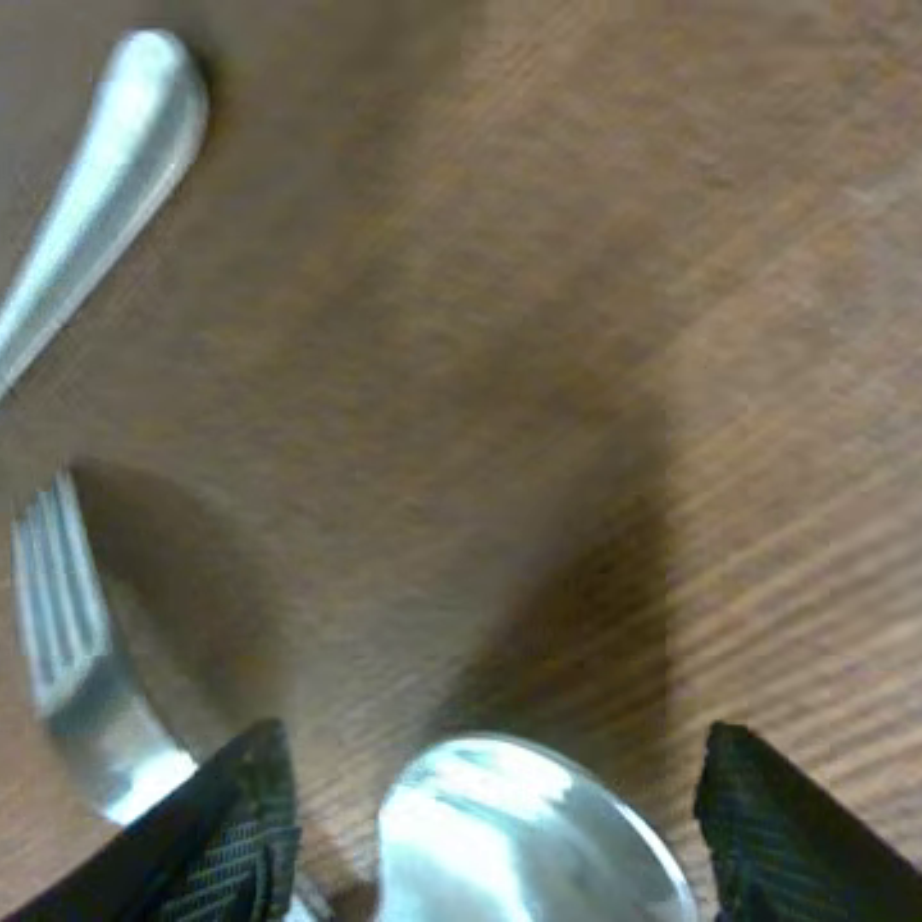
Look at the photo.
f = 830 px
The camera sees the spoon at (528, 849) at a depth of 122 millimetres.
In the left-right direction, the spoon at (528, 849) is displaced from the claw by 5 millimetres to the right.
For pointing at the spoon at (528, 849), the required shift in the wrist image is down.
